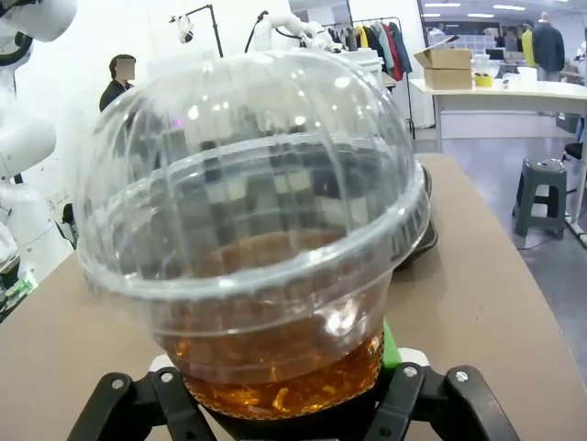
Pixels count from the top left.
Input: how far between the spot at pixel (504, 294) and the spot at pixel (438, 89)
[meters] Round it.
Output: around 1.30 meters
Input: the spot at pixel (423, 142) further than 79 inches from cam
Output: yes
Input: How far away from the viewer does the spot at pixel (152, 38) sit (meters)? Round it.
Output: around 2.93 meters
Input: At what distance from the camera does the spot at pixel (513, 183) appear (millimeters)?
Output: around 2273 millimeters
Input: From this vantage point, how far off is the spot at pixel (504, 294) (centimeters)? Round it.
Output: around 22 centimeters
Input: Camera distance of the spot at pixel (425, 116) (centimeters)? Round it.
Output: around 374 centimeters
